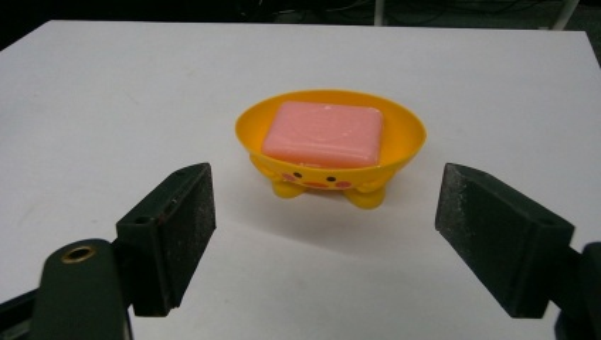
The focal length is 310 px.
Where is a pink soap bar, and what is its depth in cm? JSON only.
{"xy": [322, 135], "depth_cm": 20.1}
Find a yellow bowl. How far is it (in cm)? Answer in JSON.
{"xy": [362, 182], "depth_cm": 19.0}
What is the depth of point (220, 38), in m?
0.416
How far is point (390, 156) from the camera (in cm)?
21.0
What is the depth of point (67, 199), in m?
0.273
